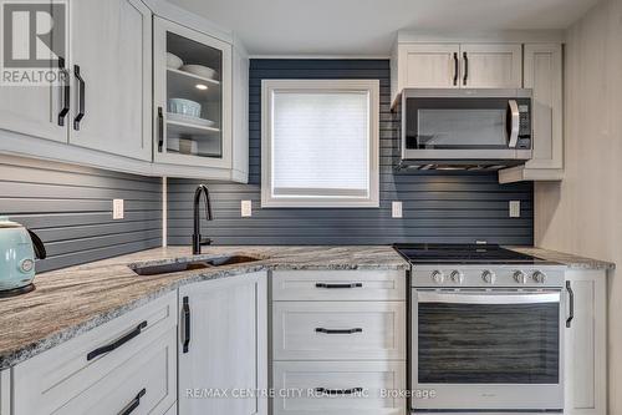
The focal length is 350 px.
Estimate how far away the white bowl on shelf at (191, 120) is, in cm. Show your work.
Opposite edges: (167, 116), (214, 124)
Actual size ≈ 27.7 cm
Size in the image = √((214 - 167)² + (124 - 116)²) = 48 px
Depth = focal length · actual size / size in the image = 350 · 27.7 / 48 = 202.0 cm
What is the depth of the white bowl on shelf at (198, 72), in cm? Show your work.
Opposite edges: (182, 66), (216, 76)
Actual size ≈ 20.8 cm
Size in the image = √((216 - 182)² + (76 - 66)²) = 35 px
Depth = focal length · actual size / size in the image = 350 · 20.8 / 35 = 208.0 cm
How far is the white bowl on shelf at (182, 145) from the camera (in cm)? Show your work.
Opposite edges: (167, 144), (198, 148)
Actual size ≈ 17.7 cm
Size in the image = √((198 - 167)² + (148 - 144)²) = 31 px
Depth = focal length · actual size / size in the image = 350 · 17.7 / 31 = 199.8 cm
